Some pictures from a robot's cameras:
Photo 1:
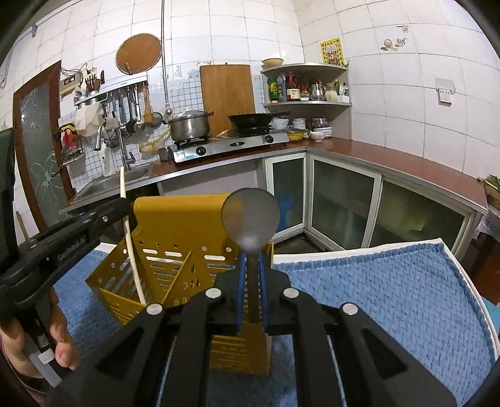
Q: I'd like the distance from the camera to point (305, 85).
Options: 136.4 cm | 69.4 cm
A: 136.4 cm
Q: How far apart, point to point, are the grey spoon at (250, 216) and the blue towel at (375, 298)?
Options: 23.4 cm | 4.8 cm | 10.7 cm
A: 23.4 cm
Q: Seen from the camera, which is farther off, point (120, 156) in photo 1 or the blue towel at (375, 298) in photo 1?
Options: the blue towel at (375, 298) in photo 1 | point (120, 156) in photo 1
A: point (120, 156) in photo 1
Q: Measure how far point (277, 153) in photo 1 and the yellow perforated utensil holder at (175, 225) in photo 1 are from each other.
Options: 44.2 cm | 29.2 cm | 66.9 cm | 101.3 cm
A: 101.3 cm
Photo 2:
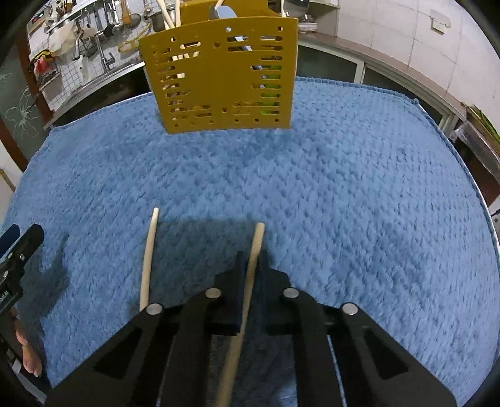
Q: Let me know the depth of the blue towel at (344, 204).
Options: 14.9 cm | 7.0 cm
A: 14.9 cm
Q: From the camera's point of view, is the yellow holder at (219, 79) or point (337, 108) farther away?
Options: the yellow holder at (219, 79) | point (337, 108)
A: point (337, 108)
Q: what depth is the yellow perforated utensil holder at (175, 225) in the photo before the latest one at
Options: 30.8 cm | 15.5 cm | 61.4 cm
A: 15.5 cm
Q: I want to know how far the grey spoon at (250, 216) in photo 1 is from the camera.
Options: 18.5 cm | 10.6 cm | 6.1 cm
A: 10.6 cm
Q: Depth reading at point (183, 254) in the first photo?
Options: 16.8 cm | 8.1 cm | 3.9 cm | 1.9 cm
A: 16.8 cm
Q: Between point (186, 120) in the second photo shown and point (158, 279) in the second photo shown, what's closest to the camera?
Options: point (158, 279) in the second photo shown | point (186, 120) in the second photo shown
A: point (158, 279) in the second photo shown
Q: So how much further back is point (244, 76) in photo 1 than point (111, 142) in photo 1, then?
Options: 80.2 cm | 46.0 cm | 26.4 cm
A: 26.4 cm
